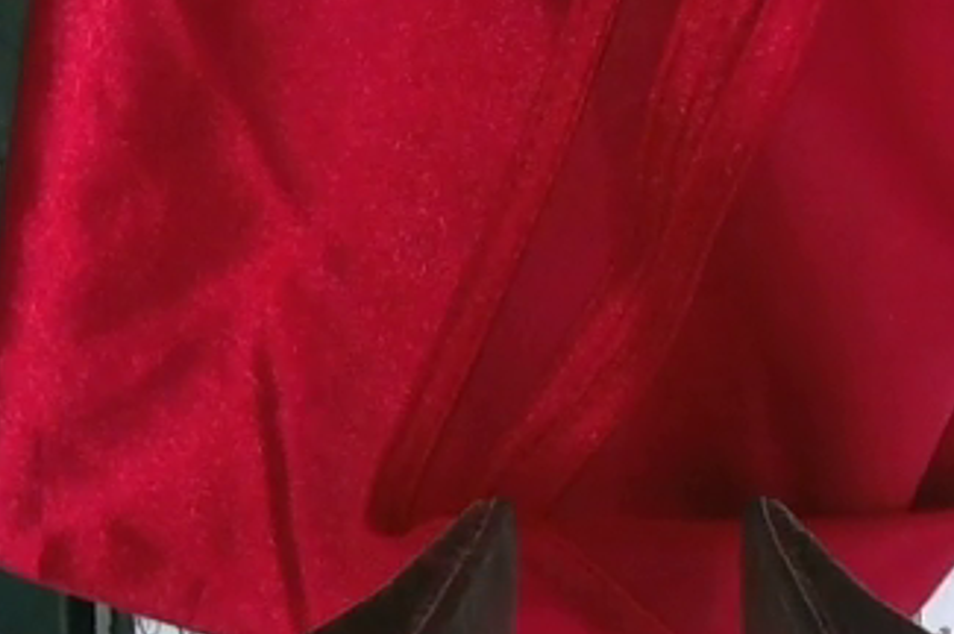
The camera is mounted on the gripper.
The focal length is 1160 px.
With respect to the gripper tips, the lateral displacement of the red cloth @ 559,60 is 1 cm left.
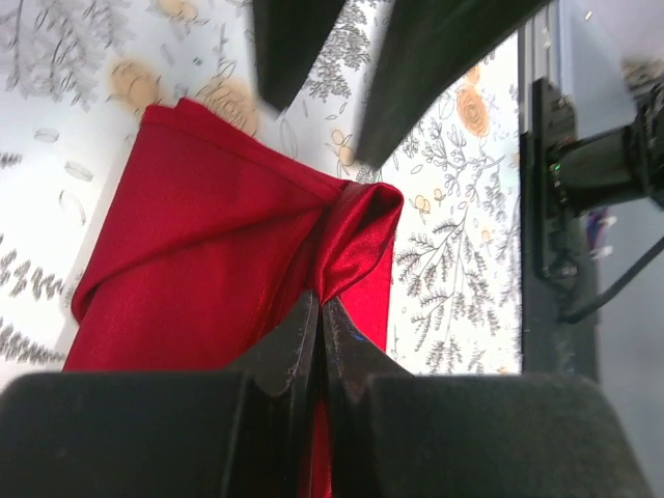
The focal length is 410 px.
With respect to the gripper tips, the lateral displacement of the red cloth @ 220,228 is 4 cm left.
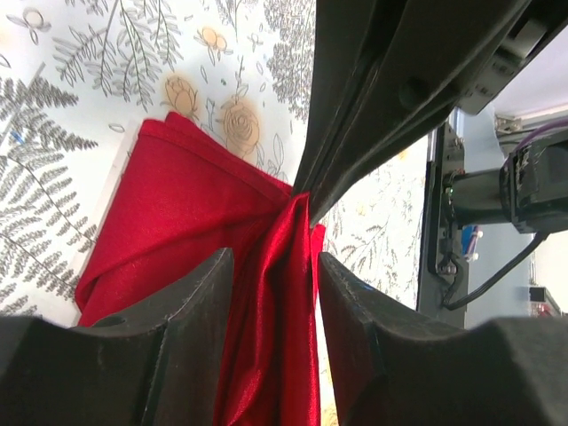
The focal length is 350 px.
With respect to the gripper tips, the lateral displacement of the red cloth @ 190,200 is 4 cm left.
